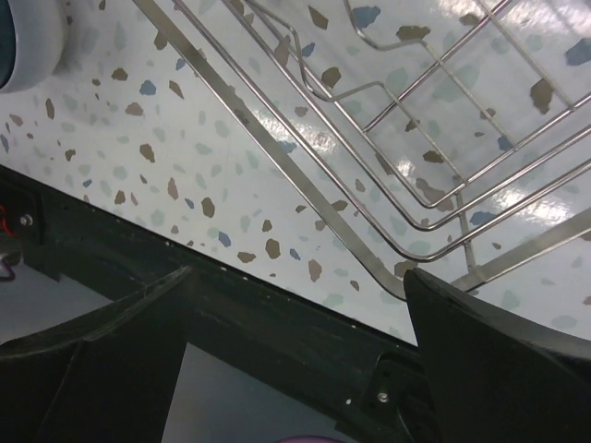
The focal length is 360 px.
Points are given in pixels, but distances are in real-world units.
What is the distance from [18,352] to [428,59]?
0.773 ft

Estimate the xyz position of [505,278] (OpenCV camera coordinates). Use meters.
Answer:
(0.140, 0.035, 0.248)

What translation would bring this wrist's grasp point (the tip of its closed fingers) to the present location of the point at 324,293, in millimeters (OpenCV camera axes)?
(20, 38, 161)

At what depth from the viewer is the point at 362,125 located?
24.9 cm

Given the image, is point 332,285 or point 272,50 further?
point 332,285

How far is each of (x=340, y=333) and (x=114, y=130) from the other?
28.0 cm

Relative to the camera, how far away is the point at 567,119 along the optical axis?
0.202m

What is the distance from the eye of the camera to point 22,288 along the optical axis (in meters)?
0.509

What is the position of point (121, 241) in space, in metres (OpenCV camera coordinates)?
(-0.194, 0.015, 0.386)

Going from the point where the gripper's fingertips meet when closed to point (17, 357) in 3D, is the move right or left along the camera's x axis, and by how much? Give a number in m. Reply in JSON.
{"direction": "left", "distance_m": 0.044}

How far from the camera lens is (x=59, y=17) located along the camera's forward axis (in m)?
0.296

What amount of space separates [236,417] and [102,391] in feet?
1.266

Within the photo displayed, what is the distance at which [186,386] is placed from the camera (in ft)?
1.429

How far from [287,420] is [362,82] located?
0.336 metres

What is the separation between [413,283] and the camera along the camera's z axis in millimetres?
136

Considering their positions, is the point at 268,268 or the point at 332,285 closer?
the point at 332,285

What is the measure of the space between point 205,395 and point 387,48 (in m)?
0.407

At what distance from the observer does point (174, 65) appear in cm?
29.0

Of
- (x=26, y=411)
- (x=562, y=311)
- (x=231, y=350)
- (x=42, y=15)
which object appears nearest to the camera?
(x=26, y=411)

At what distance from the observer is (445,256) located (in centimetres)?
25.8

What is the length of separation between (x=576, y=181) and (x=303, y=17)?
198 millimetres

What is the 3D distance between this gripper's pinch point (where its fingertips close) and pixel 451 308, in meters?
0.065

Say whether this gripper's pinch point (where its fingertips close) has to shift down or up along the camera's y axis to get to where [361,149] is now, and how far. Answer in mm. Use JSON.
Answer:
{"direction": "up", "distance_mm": 72}

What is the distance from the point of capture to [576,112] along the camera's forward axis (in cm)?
19.9

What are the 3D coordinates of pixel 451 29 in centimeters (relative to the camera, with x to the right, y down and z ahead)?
(8.6, -11.5, 20.9)

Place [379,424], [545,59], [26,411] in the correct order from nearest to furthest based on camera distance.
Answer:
[26,411] < [545,59] < [379,424]

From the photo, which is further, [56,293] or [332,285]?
[56,293]
